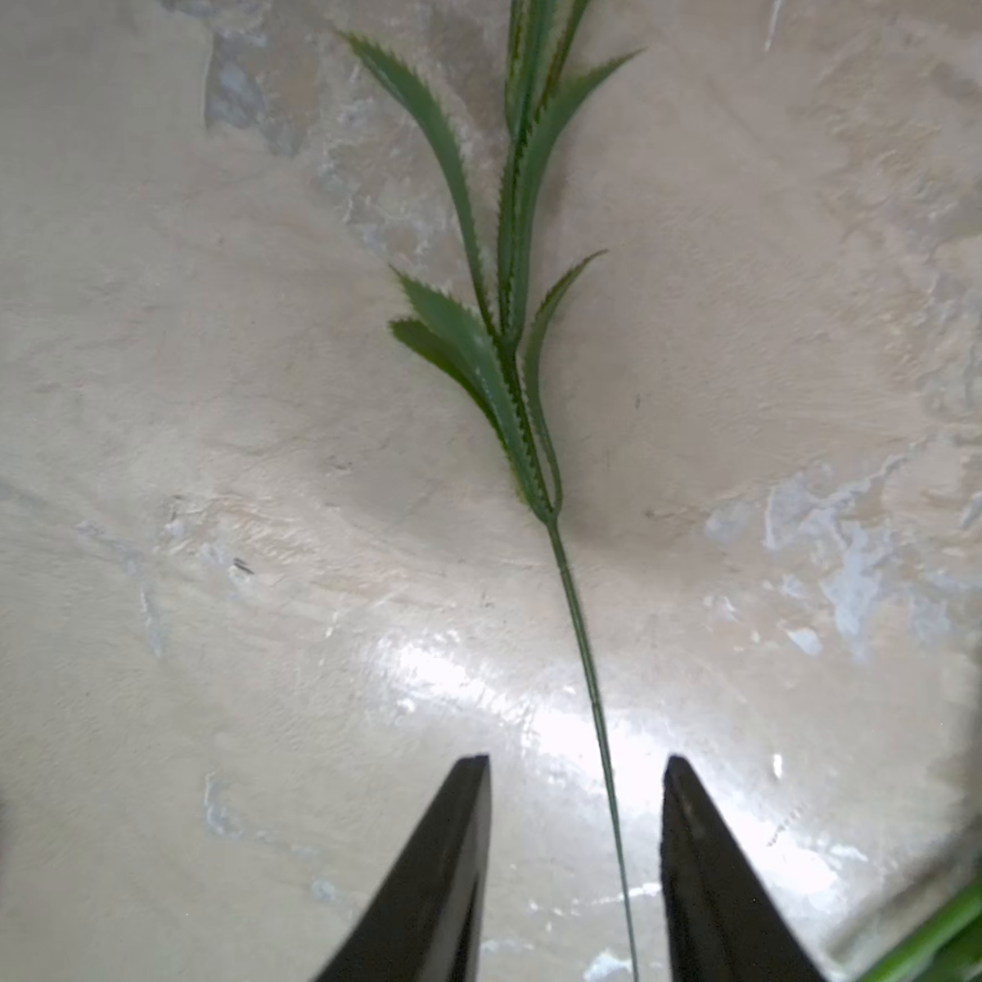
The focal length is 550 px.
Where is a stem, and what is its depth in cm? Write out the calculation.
Location: (560, 557)
Opposite edges: (555, 515), (631, 910)
Size in pixels = sqrt((631 - 555)^2 + (910 - 515)^2) = 402 px
True size ≈ 10.0 cm
Depth = focal length * true size / size in pixels = 550 * 10.0 / 402 = 13.7 cm
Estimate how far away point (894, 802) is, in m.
0.14
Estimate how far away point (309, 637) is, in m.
0.13
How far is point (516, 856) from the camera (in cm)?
14.1
